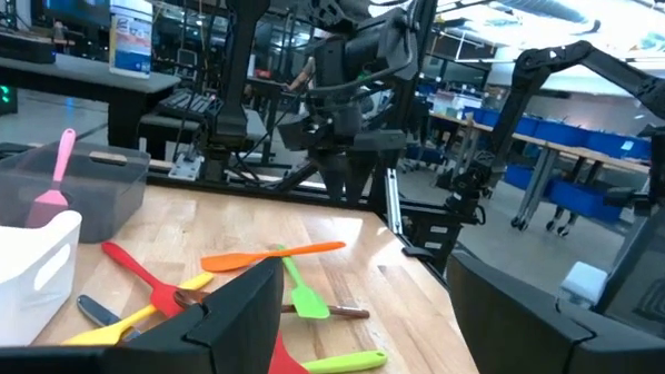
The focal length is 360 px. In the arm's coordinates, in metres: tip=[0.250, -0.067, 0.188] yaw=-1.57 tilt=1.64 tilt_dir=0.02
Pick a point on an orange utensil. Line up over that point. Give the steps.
Orange utensil: pixel (227, 262)
Where the gripper would land: below the image
Error right in the image ≈ -0.112 m
Error up in the image ≈ 0.332 m
Image right, in the arm's axes = (cos(yaw), sin(yaw)) = (cos(-1.57), sin(-1.57)) = (0.001, -1.000)
Image up, in the arm's axes = (-sin(yaw), cos(yaw)) = (1.000, 0.001)
Move = error right · image right + error up · image up = -0.112 · (0.001, -1.000) + 0.332 · (1.000, 0.001) = (0.332, 0.112) m
Target = tip + move = (0.250, -0.067) + (0.332, 0.112) = (0.582, 0.045) m
Distance to move = √(0.332² + 0.112²) = 0.350 m
Already lined up (within 0.02 m)? 0.350 ≥ 0.02, so no
